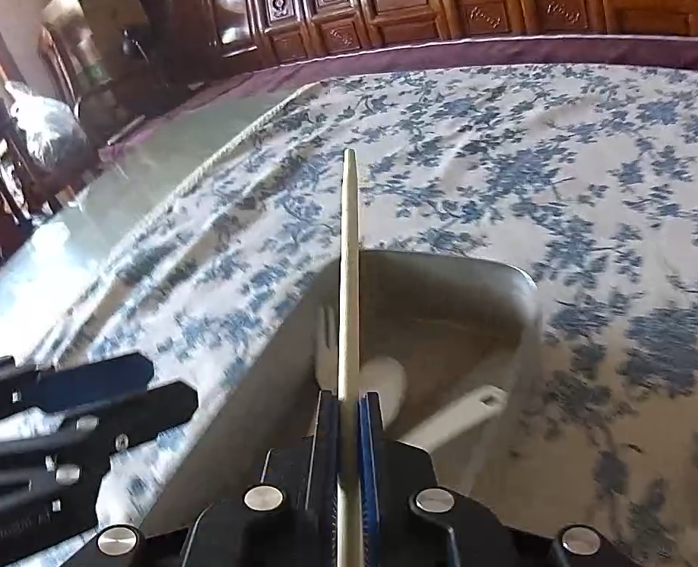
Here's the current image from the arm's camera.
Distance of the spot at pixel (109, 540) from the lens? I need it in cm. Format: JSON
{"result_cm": 6.4}

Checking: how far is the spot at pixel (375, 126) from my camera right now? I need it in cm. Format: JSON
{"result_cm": 52.7}

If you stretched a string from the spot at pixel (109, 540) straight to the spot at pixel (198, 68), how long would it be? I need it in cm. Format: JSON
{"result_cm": 207.2}

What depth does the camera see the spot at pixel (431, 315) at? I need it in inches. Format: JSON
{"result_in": 10.6}

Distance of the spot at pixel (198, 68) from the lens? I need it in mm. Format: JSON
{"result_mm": 1790}

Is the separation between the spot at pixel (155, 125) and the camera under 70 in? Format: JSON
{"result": true}

